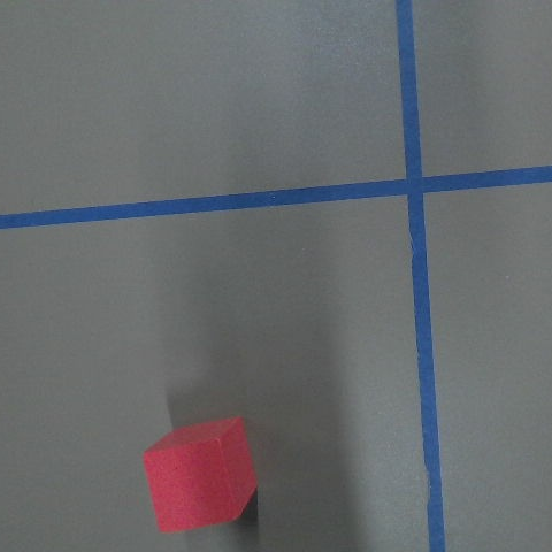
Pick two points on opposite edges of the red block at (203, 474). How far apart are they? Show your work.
Physical span ≈ 6.8 cm
Edge pixels: (150, 486), (252, 464)
Span in the image = √((252 − 150)² + (486 − 464)²) = 104 px
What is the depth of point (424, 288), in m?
0.35
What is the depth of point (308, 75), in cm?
35.2
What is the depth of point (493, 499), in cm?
34.6
